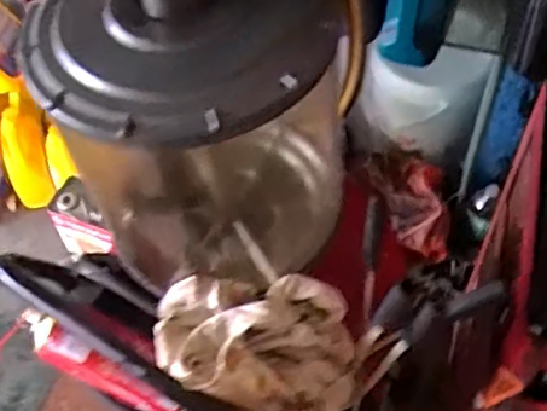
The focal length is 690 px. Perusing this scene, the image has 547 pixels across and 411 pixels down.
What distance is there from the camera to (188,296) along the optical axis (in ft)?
2.062

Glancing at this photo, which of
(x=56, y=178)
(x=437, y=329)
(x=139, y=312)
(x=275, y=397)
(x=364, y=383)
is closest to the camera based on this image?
(x=275, y=397)

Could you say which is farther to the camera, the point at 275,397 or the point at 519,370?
the point at 519,370

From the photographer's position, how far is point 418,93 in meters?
1.690

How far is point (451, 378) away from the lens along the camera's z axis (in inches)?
53.77

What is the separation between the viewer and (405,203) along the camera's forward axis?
170.2cm

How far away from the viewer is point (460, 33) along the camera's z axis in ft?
4.709

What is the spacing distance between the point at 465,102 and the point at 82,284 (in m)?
1.166

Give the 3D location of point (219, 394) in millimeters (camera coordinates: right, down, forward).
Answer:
(-44, 153, 574)

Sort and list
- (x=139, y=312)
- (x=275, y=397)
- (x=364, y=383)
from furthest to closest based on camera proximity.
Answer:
(x=139, y=312) > (x=364, y=383) > (x=275, y=397)

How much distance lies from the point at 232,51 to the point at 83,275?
0.398 m

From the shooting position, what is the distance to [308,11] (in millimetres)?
516

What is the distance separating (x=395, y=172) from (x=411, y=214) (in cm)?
23.5

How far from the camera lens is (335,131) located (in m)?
0.758

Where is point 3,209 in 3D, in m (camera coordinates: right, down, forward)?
(-0.657, 0.009, 1.706)

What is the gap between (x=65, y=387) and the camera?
149.9 centimetres

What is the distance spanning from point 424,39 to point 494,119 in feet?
1.493

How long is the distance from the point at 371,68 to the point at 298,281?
1155 mm

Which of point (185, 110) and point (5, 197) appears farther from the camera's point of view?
point (5, 197)

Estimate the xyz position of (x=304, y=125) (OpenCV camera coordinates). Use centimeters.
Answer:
(3.5, -8.9, 76.0)

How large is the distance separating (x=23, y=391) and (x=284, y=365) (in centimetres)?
106.8

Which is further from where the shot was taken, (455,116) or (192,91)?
(455,116)

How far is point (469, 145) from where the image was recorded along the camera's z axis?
5.719 ft
